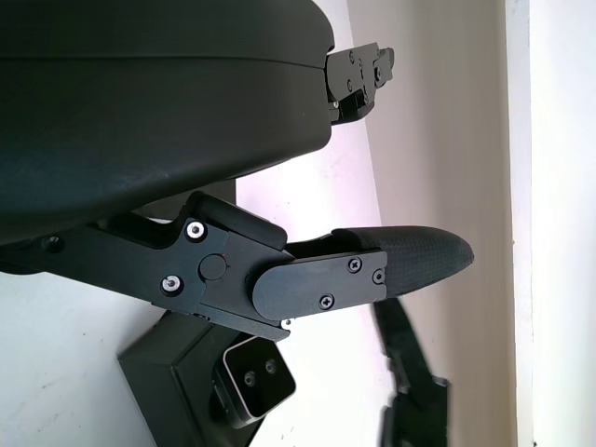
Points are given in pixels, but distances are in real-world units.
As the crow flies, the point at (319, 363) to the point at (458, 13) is 365 millimetres.
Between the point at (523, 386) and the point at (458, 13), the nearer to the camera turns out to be the point at (458, 13).
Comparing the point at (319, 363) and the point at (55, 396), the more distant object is the point at (319, 363).
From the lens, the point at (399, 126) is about 433 millimetres away.
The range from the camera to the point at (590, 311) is 438 millimetres.
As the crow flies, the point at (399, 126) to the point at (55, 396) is 404 millimetres.
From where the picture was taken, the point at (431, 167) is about 434 millimetres away.
